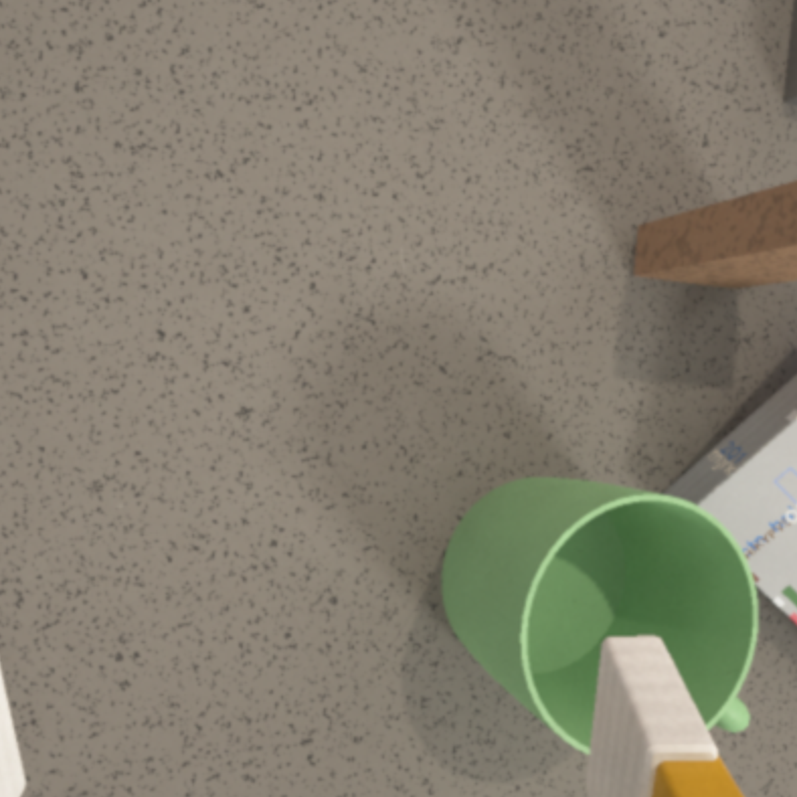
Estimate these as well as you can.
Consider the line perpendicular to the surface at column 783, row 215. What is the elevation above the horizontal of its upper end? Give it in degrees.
0

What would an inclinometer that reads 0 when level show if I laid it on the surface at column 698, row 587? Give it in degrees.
89

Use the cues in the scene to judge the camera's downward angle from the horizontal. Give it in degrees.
71

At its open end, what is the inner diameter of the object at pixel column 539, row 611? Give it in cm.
7.8

